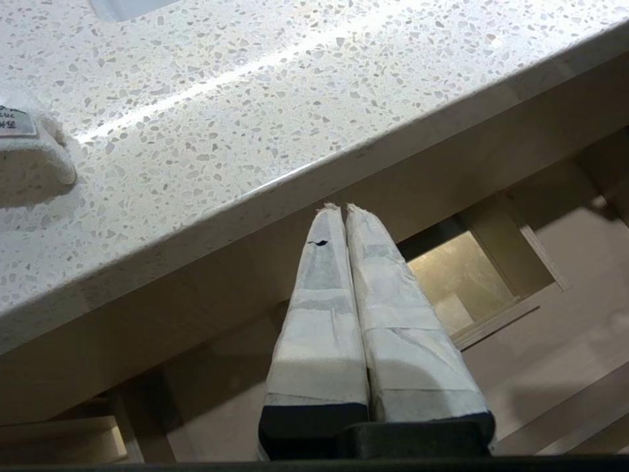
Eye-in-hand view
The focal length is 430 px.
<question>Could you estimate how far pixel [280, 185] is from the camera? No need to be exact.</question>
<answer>Somewhere near 19 centimeters.</answer>
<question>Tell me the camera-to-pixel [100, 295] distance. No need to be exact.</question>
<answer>Estimated at 19 centimeters.</answer>
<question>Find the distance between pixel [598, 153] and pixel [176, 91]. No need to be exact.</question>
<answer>That's roughly 85 centimeters.</answer>
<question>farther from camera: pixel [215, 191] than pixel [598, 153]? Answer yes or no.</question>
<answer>no</answer>
